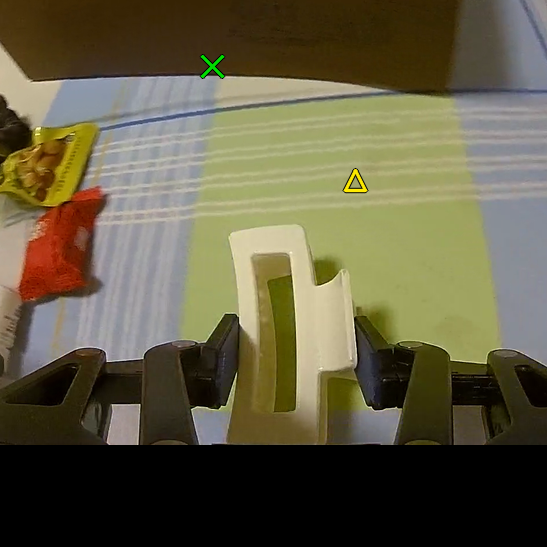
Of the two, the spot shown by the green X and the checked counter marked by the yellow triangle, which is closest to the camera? checked counter marked by the yellow triangle
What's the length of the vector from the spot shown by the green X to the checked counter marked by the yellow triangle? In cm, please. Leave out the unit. 12.4
